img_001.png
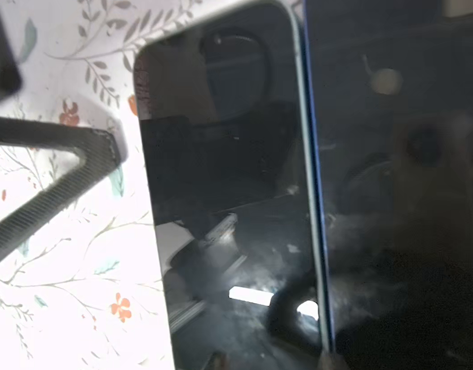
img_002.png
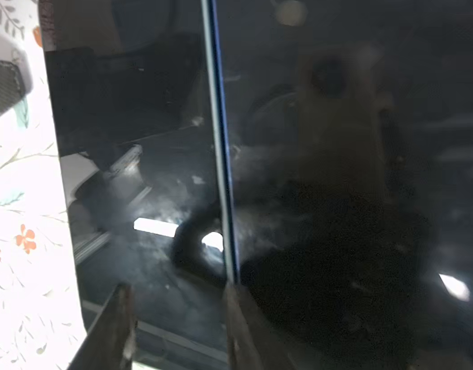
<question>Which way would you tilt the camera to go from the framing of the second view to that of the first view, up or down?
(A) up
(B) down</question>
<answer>A</answer>
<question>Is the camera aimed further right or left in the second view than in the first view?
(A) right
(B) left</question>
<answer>A</answer>
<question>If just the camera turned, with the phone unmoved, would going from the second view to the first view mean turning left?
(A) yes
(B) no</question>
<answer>A</answer>
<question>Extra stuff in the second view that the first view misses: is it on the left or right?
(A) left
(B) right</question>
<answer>B</answer>
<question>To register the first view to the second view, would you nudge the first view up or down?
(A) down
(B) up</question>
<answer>B</answer>
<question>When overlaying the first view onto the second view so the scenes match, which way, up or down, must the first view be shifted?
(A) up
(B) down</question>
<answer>A</answer>
